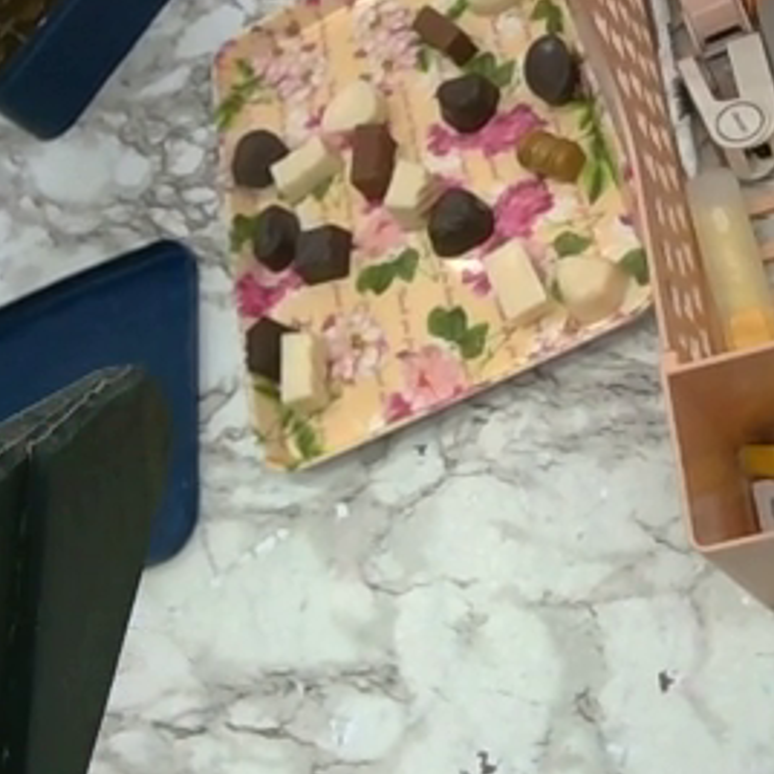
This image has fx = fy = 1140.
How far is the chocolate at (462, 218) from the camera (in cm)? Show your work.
True size ≈ 3.3 cm
Opposite edges: (433, 248), (482, 199)
Size in the image = √((482 - 433)² + (248 - 199)²) = 69 px
Distance = focal length · true size / size in the image = 1140 · 3.3 / 69 = 54.5 cm
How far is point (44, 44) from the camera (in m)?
0.71
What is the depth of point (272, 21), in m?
0.68
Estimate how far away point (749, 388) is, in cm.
39.5
